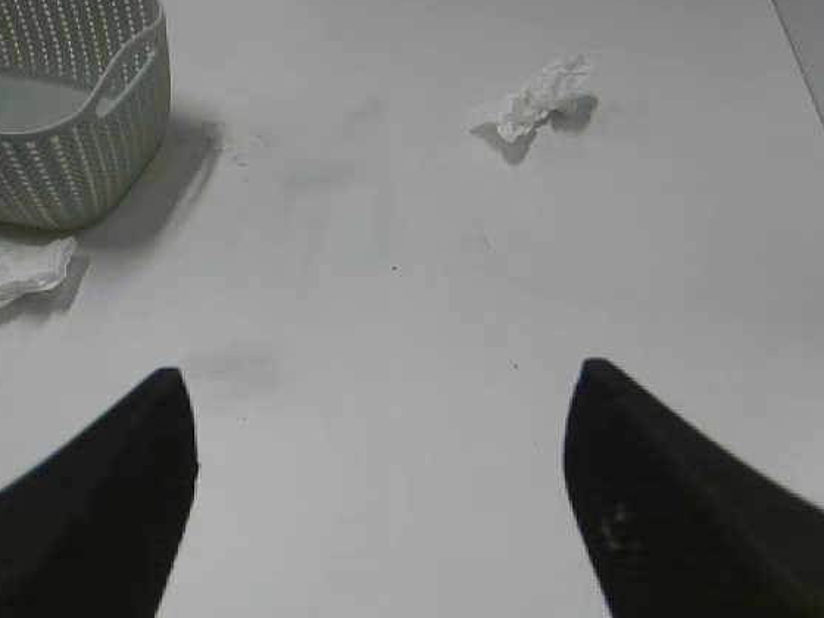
> Work out how far left or right the basket located at (68,184) is from the claw. [centimetres] Just the number. Positive means right.
-17.9
> I want to know how far the basket located at (68,184) is from the camera. [centimetres] Just the number.
42.3
